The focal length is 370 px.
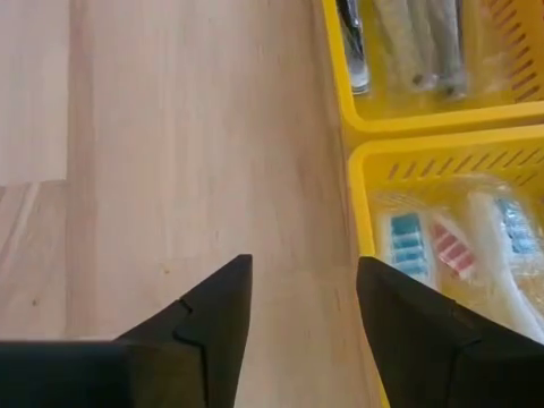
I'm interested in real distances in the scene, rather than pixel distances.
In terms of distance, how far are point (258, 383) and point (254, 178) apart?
0.097 meters

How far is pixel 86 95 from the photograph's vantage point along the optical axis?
0.655 ft

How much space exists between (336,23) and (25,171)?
0.169 meters

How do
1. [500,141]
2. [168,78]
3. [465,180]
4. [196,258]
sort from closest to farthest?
[500,141] < [465,180] < [196,258] < [168,78]

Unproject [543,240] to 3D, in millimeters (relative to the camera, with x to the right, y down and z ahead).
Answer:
(106, 14, 141)

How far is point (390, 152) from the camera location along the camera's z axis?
0.424 feet

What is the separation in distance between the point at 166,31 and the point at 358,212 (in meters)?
0.157

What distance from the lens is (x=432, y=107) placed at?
19.0cm

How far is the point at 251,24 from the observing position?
207 mm

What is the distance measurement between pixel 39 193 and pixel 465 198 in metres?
0.203

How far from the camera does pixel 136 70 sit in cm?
20.2

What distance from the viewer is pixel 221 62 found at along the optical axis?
0.202m

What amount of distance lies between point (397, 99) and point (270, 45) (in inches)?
2.95

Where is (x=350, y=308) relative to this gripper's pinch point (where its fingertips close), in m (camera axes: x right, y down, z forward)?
(0.025, 0.030, 0.065)

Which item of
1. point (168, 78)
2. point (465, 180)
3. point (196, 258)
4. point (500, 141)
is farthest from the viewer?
point (168, 78)

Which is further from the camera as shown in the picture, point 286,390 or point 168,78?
point 168,78

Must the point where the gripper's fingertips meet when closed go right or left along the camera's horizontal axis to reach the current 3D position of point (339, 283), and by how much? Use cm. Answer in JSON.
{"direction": "right", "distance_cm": 2.0}

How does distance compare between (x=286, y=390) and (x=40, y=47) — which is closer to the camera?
(x=286, y=390)

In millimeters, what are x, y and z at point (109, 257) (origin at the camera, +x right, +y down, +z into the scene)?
(-79, 26, 181)

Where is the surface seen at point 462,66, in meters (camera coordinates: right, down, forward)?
(0.101, -0.073, 0.193)

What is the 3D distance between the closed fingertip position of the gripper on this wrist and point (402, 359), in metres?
0.038

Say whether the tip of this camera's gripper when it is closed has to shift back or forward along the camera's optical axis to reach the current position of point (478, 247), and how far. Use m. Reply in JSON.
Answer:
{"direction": "forward", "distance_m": 0.034}

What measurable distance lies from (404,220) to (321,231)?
0.044m

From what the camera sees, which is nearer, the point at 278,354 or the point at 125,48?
the point at 278,354

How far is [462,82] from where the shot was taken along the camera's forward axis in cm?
19.0

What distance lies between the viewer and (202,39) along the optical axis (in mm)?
205

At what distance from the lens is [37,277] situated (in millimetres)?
180
